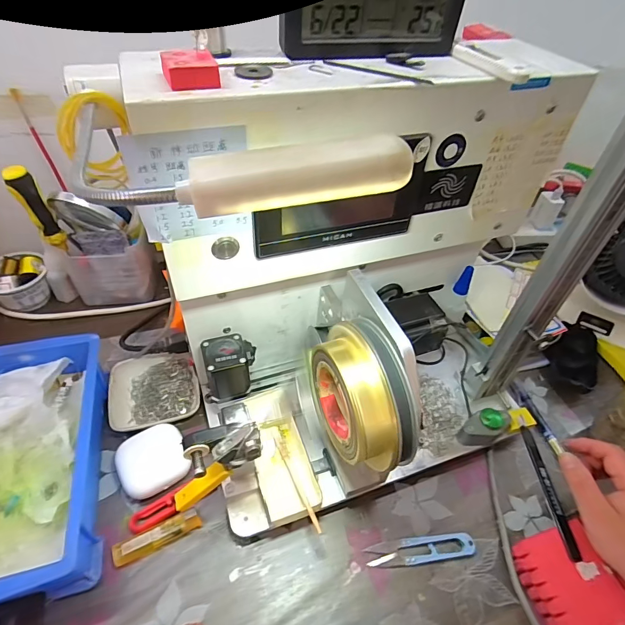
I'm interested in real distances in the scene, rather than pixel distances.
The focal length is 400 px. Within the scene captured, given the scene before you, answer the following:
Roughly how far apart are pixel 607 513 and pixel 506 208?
11.14 inches

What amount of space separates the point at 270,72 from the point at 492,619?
473mm

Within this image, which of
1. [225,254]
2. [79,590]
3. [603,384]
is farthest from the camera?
[603,384]

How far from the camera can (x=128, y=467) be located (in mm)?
400

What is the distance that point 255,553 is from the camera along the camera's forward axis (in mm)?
373

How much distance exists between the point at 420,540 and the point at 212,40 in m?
0.456

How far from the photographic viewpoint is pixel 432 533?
0.393m

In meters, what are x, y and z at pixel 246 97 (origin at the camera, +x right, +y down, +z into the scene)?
(-0.039, -0.128, 0.238)

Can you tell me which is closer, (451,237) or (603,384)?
(451,237)

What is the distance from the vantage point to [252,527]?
36.9 centimetres

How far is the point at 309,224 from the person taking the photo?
0.398 metres

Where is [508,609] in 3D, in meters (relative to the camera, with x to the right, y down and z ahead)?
(0.173, 0.263, 0.354)

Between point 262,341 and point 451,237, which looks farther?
point 262,341

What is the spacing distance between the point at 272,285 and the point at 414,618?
32.5cm

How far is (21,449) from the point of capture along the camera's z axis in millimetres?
382

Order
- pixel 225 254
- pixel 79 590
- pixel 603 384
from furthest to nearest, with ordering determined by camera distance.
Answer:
pixel 603 384 > pixel 79 590 > pixel 225 254

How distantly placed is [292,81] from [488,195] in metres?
0.211

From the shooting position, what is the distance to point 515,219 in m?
0.402

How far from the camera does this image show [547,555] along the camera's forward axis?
14.18 inches

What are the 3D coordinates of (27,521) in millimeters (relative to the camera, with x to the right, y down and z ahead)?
(-255, 188, 358)

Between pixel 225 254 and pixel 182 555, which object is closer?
pixel 225 254

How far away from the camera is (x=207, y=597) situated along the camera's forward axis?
0.349 metres

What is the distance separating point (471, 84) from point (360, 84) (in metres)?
0.089
